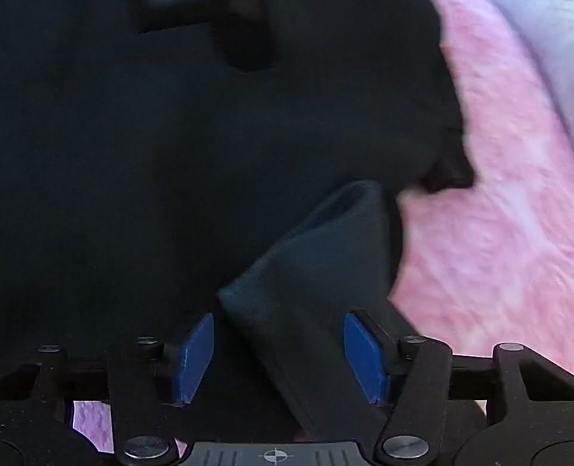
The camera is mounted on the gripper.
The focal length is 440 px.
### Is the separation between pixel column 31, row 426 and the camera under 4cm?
no

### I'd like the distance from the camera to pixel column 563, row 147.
0.491m

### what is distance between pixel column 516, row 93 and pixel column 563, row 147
0.102m

